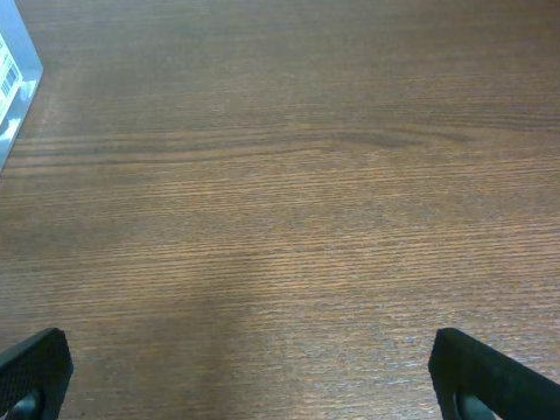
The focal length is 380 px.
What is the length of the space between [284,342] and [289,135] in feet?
0.462

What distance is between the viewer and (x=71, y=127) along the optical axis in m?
0.259

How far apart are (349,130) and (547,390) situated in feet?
0.735

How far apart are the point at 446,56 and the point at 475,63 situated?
0.076 feet

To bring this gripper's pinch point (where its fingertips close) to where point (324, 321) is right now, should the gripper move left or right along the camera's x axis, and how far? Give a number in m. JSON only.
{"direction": "right", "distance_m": 0.032}

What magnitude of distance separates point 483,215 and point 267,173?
0.439 ft

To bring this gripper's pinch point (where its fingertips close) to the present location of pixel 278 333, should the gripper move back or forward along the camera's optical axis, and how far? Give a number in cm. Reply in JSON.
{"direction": "forward", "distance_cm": 9.8}

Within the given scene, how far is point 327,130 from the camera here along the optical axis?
0.891ft

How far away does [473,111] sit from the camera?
29.1 cm

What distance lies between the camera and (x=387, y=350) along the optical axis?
0.192 m

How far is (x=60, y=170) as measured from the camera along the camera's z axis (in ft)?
0.781

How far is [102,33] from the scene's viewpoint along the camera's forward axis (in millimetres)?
323

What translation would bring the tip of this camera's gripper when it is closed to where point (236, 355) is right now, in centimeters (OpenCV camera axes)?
(-1.3, 3.7, 9.0)

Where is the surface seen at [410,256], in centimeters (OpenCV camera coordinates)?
(7.3, 2.6, 22.1)

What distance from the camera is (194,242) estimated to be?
0.217 meters

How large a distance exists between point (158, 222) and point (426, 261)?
6.16 inches

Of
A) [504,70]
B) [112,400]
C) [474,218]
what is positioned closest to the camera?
[112,400]

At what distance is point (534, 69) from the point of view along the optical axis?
0.322m

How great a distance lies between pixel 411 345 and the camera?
0.194m

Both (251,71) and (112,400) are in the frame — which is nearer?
(112,400)

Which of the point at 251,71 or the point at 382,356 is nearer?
the point at 382,356

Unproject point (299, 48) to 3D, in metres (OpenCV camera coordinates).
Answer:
(0.016, -0.137, 0.323)

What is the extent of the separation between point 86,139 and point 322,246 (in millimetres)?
178

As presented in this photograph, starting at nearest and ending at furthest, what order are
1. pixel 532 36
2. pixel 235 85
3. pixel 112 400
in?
pixel 112 400 → pixel 235 85 → pixel 532 36

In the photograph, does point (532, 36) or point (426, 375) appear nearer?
point (426, 375)

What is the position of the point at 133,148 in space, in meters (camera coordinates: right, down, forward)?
(-0.101, -0.042, 0.252)

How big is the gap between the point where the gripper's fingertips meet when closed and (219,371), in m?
0.098
